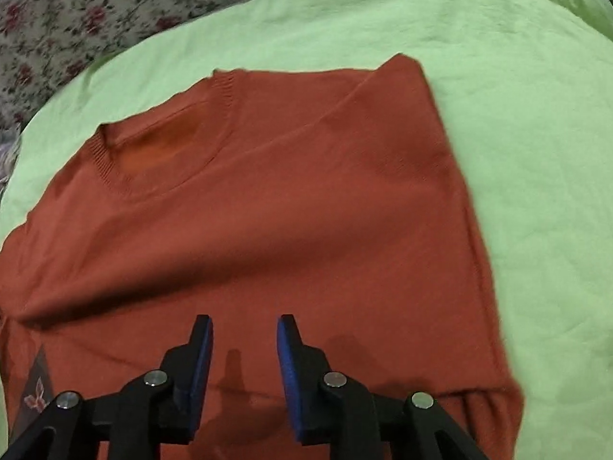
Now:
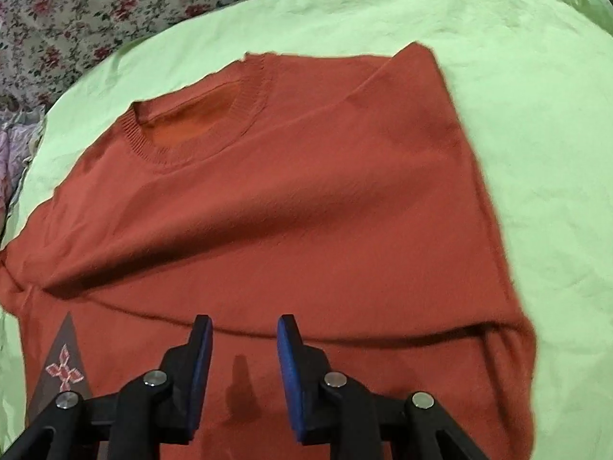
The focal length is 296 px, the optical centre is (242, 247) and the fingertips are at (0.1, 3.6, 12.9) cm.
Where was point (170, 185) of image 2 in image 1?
[135, 217]
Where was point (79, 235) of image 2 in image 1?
[49, 265]
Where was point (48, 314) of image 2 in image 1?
[23, 345]
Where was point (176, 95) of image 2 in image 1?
[143, 117]
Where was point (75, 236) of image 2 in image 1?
[46, 267]
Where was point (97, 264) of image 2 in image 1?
[64, 301]
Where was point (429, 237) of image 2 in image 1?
[411, 286]
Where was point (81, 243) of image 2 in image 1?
[51, 275]
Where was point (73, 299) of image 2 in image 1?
[45, 332]
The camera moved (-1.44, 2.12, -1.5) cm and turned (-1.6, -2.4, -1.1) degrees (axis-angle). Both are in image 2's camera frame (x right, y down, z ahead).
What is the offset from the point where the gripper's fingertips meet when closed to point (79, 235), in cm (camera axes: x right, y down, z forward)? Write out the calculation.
Same point in image 1: (49, 265)
Lens distortion: too large to triangulate
Depth ≈ 27.5 cm
Right of the camera ≈ -17.0 cm
Down from the camera ≈ -1.3 cm
Offset = (right, down, depth) - fingertips = (-17.0, -1.3, 27.5) - (0.1, 3.6, 12.9) = (-17.1, -4.9, 14.6) cm
Between the fingers? no
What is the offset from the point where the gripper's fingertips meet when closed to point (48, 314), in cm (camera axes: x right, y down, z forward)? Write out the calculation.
Same point in image 1: (23, 345)
Lens distortion: too large to triangulate
Depth ≈ 27.3 cm
Right of the camera ≈ -21.7 cm
Down from the camera ≈ 7.5 cm
Offset = (right, down, depth) - fingertips = (-21.7, 7.5, 27.3) - (0.1, 3.6, 12.9) = (-21.8, 3.9, 14.4) cm
Between the fingers? no
